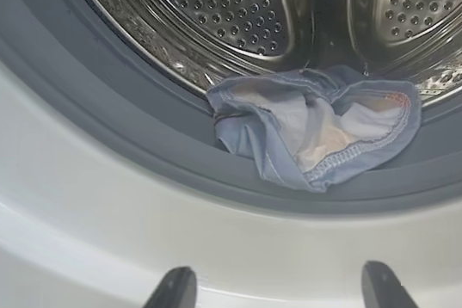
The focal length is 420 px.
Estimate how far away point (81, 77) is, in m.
0.175
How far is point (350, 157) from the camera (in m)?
0.207
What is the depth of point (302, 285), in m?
0.253
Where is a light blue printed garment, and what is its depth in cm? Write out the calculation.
Pixel: (319, 122)
Edge pixels: (222, 141), (419, 118)
Size in the image = √((419 − 222)² + (141 − 118)²) = 198 px
Actual size ≈ 10.7 cm
Depth = focal length × actual size ÷ size in the image = 420 × 10.7 ÷ 198 = 22.7 cm
